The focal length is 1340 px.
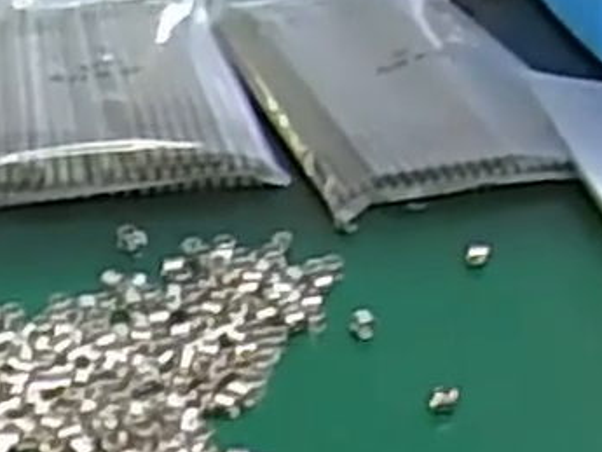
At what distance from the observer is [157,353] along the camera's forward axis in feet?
1.917

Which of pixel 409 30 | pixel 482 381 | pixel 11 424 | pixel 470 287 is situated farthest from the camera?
pixel 409 30

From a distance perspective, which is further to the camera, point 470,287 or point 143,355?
point 470,287

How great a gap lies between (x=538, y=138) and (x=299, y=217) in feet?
0.509

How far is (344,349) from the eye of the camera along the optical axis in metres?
0.605

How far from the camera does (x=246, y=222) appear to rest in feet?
2.303

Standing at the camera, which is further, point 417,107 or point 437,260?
point 417,107

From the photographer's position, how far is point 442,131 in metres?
0.772

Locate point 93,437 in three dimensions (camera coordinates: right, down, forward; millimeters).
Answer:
(-81, 83, 523)

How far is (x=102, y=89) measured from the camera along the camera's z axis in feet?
2.654

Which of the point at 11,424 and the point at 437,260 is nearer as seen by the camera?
the point at 11,424

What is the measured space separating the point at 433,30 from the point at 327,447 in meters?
0.438

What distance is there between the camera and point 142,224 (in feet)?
2.274

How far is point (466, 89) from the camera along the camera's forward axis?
0.827 meters

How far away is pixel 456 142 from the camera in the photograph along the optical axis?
2.496ft

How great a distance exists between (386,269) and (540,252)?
8.6 cm

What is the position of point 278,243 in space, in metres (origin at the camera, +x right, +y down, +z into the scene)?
(-0.011, 0.009, 0.673)

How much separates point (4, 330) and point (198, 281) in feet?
0.315

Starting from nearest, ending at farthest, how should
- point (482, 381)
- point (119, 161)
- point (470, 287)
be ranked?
point (482, 381), point (470, 287), point (119, 161)

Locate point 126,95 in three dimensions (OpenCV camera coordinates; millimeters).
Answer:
(-105, -79, 803)

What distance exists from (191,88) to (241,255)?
182mm

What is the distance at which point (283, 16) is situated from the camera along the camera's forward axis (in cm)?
93.1

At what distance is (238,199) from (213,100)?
3.72 inches
